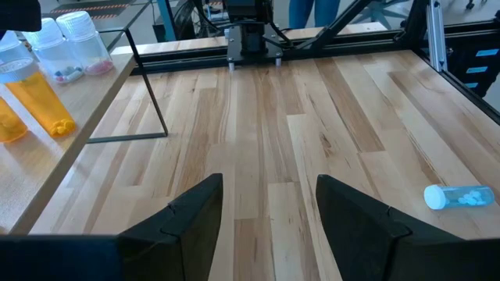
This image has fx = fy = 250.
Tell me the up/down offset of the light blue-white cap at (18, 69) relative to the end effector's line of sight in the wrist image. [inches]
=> 1.7 up
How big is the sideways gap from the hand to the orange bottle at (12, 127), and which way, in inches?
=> 8.1 to the left
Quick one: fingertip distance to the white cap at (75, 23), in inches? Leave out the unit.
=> 11.2
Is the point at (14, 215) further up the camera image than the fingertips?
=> no
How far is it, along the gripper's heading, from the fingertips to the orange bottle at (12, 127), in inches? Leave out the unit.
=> 3.9
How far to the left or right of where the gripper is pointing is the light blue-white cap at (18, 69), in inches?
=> 6.9 to the left
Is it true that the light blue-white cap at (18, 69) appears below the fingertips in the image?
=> no
